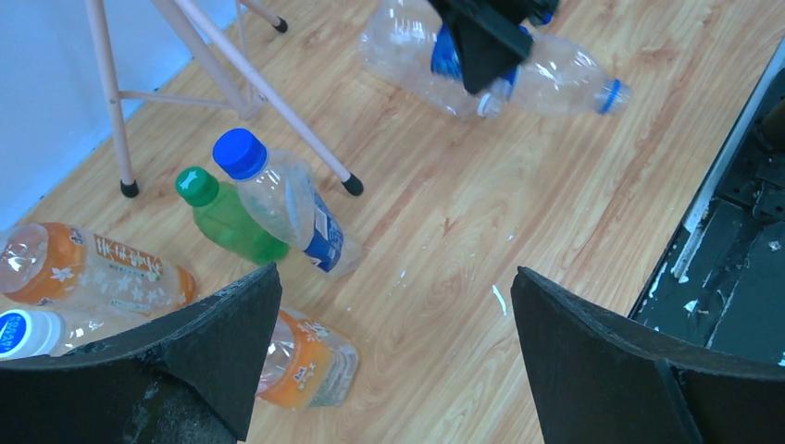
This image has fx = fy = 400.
Operator: Relative to the point where the closed fingertips meet, find the position of the green bottle along the camera axes x right, y down, z forward. Give the answer in meters.
Robot: [-0.161, -0.021, 0.221]
